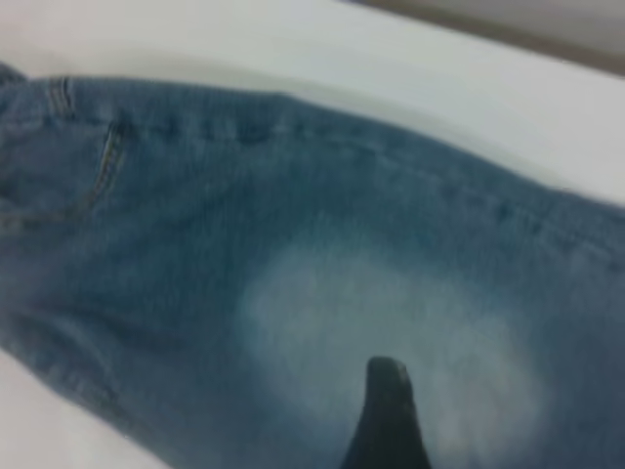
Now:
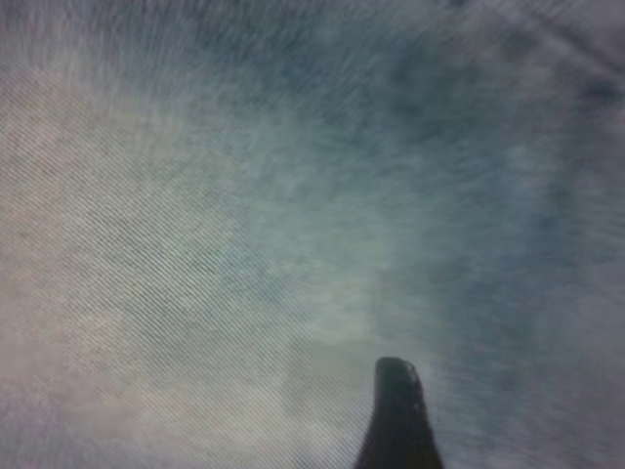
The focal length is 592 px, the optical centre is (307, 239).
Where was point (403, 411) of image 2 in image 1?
on the gripper
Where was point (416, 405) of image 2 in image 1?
on the gripper
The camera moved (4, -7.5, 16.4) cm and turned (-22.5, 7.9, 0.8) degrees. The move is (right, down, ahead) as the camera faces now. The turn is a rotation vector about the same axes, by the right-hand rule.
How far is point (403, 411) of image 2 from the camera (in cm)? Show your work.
Match in image 1: it moves with the camera, so can't triangulate
Depth: about 10.1 cm
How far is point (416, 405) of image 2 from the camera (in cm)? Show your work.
Match in image 1: it moves with the camera, so can't triangulate
Depth: about 10.4 cm
